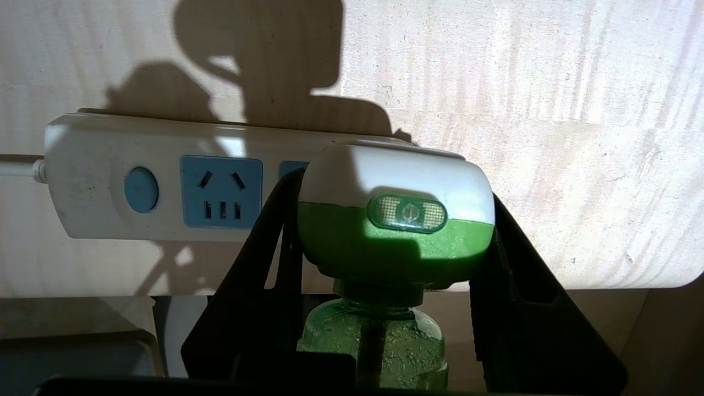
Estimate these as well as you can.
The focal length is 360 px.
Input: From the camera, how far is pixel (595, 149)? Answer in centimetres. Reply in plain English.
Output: Around 21.4 cm.
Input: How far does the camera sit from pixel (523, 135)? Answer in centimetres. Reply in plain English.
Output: The depth is 20.5 cm.
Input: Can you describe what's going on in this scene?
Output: A black gripper is holding a green and white device with a clear, bottle-like part below it, in front of a long white strip with blue sockets. The strip rests on a pale, wood-grained surface. Strong light casts dark shadows across the surface and the strip.
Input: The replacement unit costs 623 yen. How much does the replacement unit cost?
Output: The replacement unit costs 623 yen.
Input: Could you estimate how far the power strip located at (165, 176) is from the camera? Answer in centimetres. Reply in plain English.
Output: Looks like 16.0 cm.
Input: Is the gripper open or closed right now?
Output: Closed around an object.
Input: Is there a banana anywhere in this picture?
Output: No, there isn't.
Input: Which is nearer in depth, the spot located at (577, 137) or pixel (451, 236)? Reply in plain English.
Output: Pixel (451, 236) is closer.
